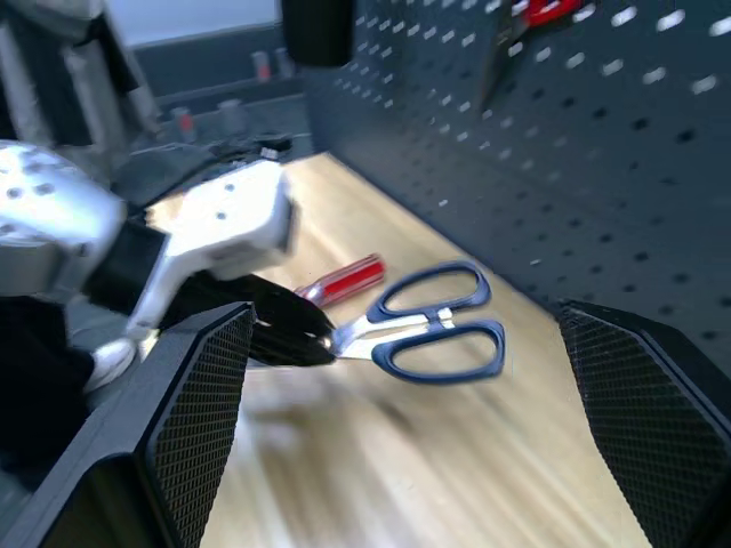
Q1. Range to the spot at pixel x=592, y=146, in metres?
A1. About 0.255 metres from the camera.

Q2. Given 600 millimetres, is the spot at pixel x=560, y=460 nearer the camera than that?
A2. yes

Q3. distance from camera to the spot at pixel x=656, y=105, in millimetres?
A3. It's 215 millimetres away.

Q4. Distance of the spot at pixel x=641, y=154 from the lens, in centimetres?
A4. 23.1 centimetres from the camera.

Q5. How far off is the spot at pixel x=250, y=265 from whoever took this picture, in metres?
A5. Looks like 0.212 metres.

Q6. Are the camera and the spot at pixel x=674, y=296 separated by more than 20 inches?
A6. no

